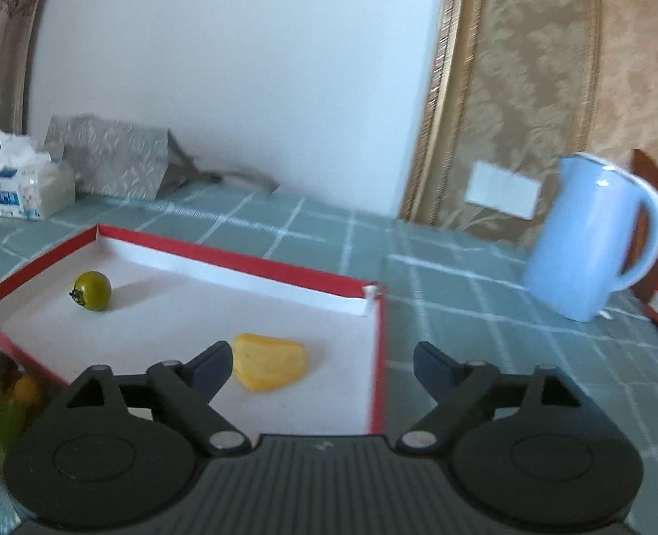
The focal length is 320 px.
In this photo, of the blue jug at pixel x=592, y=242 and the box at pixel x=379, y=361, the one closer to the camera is the box.
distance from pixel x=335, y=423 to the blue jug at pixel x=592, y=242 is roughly 429 mm
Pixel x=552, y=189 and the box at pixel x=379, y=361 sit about 672 mm from each other.
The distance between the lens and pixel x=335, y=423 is 197 mm.
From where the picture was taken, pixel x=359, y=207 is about 773 mm away.
